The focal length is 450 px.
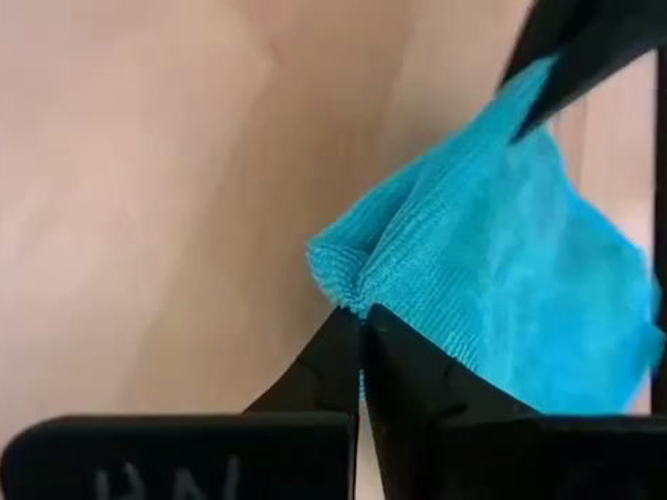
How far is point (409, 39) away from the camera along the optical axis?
0.197 metres

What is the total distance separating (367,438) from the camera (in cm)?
14.2

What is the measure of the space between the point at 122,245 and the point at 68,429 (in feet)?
0.308

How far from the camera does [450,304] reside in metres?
0.124

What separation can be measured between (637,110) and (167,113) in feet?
0.952

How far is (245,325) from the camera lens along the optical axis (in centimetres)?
13.1

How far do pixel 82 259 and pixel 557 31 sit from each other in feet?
0.456

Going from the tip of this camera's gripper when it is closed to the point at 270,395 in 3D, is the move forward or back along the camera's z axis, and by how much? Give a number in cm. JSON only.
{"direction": "back", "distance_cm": 4.5}

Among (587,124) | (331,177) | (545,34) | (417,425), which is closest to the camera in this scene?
(417,425)

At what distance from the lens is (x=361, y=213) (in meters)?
0.116

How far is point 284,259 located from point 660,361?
215mm

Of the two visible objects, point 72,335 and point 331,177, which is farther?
point 331,177

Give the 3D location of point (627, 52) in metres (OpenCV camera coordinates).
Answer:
(0.073, -0.050, 0.115)

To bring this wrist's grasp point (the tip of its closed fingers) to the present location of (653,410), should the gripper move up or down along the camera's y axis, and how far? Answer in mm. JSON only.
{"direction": "down", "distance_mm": 59}

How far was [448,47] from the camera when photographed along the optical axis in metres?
0.209

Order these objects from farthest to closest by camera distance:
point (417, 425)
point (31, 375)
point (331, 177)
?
1. point (331, 177)
2. point (31, 375)
3. point (417, 425)

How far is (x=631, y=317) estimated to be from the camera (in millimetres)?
192

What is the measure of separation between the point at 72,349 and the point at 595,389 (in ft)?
0.597

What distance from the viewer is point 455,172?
12.2 centimetres

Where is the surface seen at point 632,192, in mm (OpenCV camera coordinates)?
(171, -33, 262)

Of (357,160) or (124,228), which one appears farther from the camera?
(357,160)

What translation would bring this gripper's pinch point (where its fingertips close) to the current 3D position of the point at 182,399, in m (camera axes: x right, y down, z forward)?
(-0.046, 0.019, 0.008)

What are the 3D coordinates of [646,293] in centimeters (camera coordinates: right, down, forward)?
(13.5, 1.9, 19.8)

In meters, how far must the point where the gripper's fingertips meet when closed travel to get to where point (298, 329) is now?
0.034

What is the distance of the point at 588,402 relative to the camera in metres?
0.173

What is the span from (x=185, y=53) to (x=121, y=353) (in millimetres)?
95

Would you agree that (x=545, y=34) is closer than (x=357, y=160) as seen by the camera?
Yes
